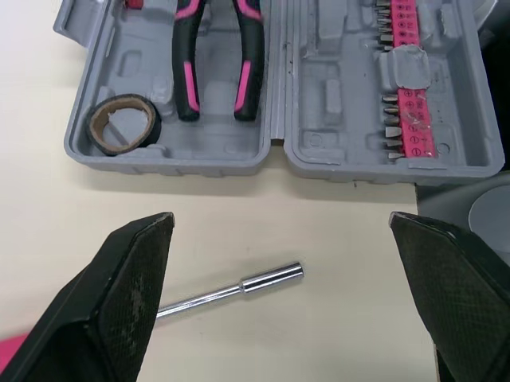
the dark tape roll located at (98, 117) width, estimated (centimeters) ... 4.3
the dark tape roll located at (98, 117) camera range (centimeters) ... 19.0
